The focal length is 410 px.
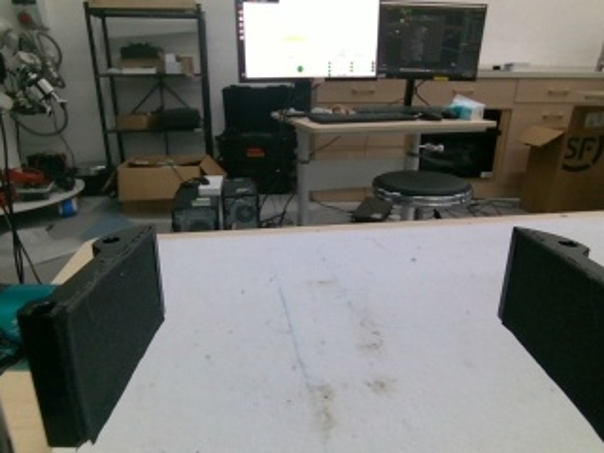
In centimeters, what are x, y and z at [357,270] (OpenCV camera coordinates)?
(5.4, 4.3, 40.2)

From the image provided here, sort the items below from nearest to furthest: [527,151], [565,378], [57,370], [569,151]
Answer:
[57,370] < [565,378] < [569,151] < [527,151]

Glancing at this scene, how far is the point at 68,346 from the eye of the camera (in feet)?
0.20

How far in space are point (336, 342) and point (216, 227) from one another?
1.29m

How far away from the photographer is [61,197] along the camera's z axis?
2435 mm

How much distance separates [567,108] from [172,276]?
3161 mm

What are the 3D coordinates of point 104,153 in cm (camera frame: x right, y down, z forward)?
(-152.6, -56.3, 312.0)

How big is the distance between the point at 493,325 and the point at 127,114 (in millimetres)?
3294

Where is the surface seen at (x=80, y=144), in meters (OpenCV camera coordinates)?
(-1.699, -0.629, 3.080)

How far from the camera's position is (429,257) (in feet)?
1.42

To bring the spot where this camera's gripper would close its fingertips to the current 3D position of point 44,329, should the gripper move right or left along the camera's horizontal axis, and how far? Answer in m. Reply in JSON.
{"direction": "left", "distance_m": 0.044}

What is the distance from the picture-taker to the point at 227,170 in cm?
295.4

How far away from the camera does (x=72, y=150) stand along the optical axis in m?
3.08

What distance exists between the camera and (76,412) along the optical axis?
6.2 cm

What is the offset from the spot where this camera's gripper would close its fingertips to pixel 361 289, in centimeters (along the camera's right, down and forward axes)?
(4.6, 4.9, 25.3)

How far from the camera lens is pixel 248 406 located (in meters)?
0.23

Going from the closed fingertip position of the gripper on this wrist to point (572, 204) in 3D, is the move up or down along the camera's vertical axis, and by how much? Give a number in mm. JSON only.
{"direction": "up", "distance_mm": 138}

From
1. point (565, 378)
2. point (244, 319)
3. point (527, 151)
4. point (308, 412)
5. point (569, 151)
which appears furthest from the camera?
point (527, 151)

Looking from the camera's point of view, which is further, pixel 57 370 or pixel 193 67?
pixel 193 67

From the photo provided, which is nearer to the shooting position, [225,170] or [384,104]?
[384,104]

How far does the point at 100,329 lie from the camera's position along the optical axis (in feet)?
0.23

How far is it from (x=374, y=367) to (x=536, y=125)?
306.3 cm

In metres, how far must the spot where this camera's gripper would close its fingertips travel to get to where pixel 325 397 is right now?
0.16

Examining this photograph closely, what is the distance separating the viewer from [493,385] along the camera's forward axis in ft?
0.83

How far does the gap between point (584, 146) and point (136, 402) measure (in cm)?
276.4

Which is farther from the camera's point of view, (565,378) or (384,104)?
(384,104)
